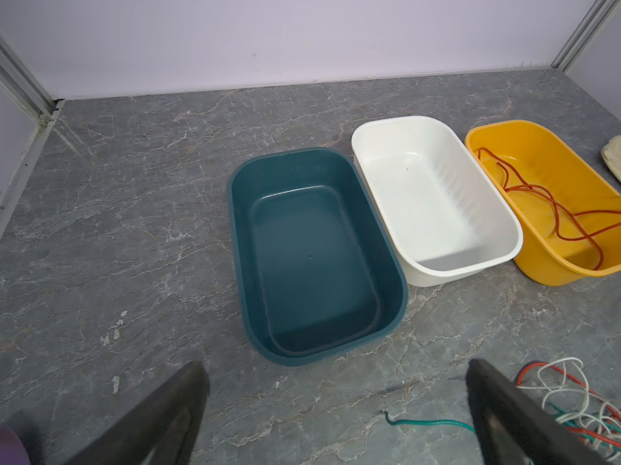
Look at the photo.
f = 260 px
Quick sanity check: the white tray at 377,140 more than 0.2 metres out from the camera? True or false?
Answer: true
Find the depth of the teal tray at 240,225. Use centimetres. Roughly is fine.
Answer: 32 centimetres
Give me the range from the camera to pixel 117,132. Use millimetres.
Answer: 472 millimetres
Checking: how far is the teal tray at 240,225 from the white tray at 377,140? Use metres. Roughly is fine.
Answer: 0.25 metres
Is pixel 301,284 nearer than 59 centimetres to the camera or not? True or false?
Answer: true
